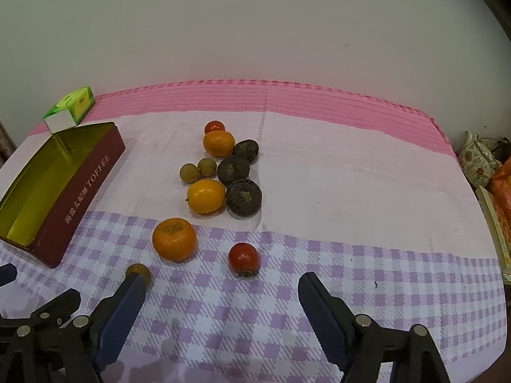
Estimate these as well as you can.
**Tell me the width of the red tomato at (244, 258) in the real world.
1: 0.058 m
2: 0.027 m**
2: 0.027 m

